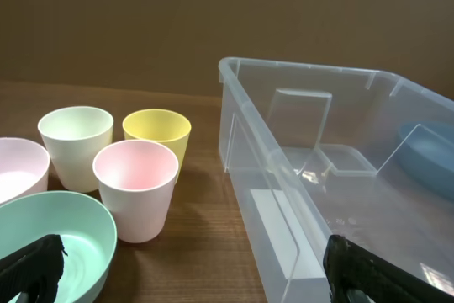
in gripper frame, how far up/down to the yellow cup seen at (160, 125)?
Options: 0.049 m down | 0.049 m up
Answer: 0.049 m down
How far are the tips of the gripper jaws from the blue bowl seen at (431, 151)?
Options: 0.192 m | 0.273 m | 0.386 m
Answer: 0.386 m
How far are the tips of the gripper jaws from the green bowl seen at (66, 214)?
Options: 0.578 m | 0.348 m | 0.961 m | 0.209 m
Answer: 0.209 m
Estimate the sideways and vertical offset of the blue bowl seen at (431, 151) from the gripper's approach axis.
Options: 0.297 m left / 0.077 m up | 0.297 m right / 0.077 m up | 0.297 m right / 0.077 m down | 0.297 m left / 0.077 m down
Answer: 0.297 m right / 0.077 m down
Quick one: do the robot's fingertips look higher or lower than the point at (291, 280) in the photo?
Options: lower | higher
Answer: higher
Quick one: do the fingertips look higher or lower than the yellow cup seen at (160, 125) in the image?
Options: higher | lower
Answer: lower
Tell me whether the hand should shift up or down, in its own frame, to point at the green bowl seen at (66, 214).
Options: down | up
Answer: down
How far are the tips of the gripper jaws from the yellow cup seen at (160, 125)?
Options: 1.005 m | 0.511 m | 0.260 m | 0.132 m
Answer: 0.260 m
